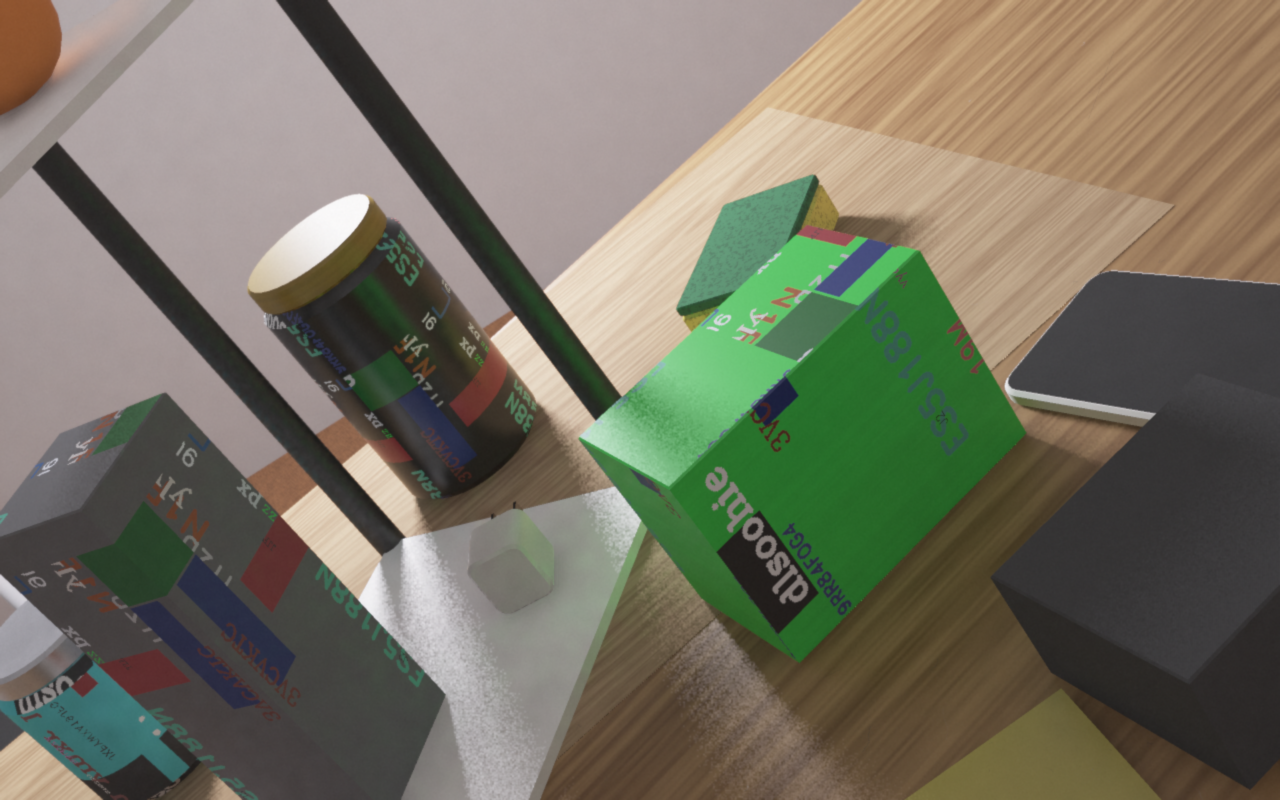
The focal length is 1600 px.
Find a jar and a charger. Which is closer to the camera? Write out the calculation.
Jar: at (393, 348), depth ≈ 81.2 cm
Charger: at (511, 561), depth ≈ 72.0 cm
Comparison: 72.0 < 81.2
Closer: charger
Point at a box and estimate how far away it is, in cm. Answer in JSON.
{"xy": [1171, 579], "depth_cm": 47.1}
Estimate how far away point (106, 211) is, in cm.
74.3
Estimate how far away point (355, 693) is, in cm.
67.0
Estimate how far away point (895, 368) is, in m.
0.601
